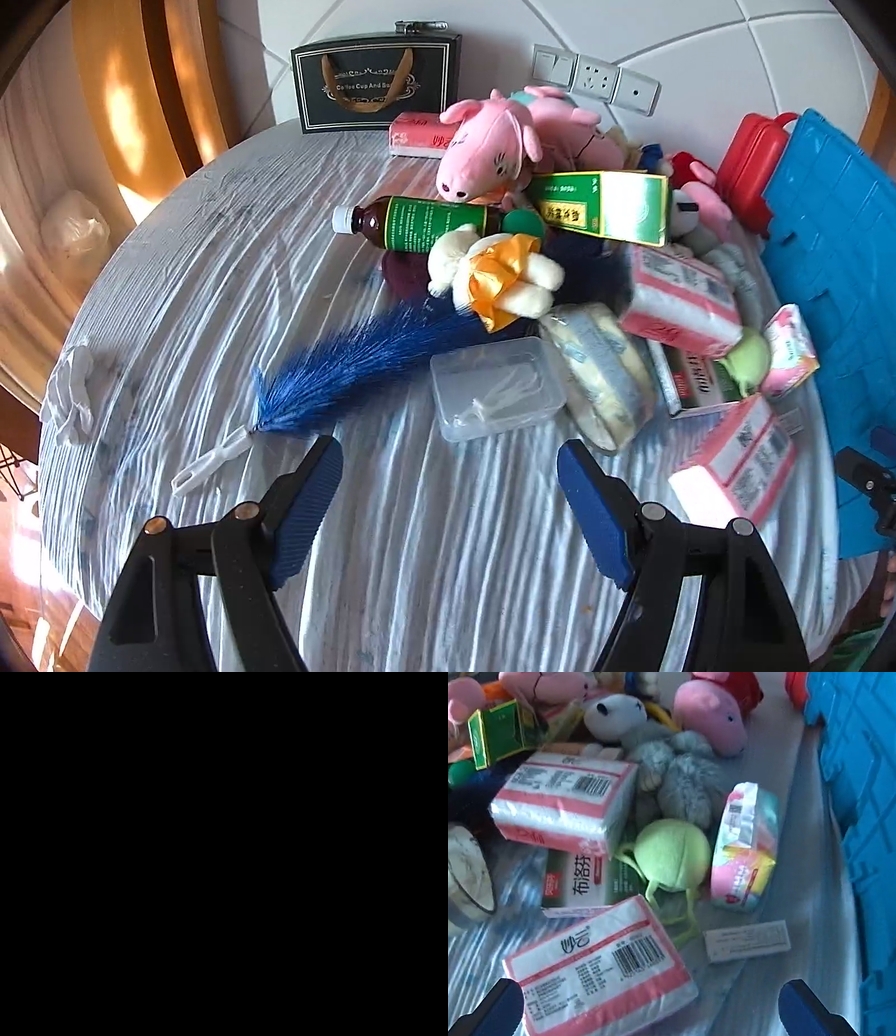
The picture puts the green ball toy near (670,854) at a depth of 26.0 centimeters.
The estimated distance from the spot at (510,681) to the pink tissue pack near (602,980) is 41.0 centimeters.
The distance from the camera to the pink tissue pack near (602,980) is 18.6 centimeters.
